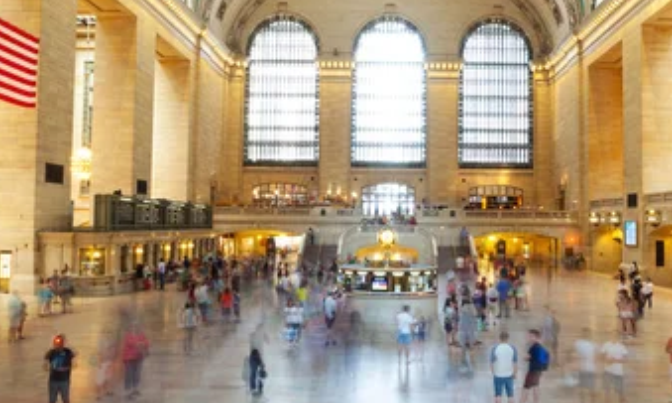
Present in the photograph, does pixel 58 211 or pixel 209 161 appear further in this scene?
pixel 209 161

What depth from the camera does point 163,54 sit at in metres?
39.5

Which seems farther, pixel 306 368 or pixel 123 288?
pixel 123 288

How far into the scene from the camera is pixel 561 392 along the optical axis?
1123 cm

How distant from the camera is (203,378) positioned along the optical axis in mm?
12380

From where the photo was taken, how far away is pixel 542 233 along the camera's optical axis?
41862 mm

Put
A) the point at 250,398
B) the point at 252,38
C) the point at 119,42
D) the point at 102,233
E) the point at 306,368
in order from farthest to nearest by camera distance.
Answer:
the point at 252,38 → the point at 119,42 → the point at 102,233 → the point at 306,368 → the point at 250,398

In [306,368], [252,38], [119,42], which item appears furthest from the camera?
[252,38]

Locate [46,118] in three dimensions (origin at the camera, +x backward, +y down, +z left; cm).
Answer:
(-2442, -238, 815)

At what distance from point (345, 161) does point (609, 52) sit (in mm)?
18066

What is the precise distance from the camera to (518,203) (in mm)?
49512

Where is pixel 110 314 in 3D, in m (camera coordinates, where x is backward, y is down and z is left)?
(-20.47, 2.62, 5.26)

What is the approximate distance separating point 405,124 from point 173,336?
1388 inches

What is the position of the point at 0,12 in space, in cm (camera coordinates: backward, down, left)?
(-2410, -530, 937)

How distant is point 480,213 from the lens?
41741 mm

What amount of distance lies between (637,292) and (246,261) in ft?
65.1

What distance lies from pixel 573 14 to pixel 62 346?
122ft

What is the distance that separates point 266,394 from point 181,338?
570 centimetres

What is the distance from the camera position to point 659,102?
105ft

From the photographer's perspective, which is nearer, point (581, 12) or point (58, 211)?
point (58, 211)

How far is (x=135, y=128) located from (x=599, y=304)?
18320 millimetres

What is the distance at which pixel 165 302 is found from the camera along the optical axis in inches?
923

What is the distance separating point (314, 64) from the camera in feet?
165
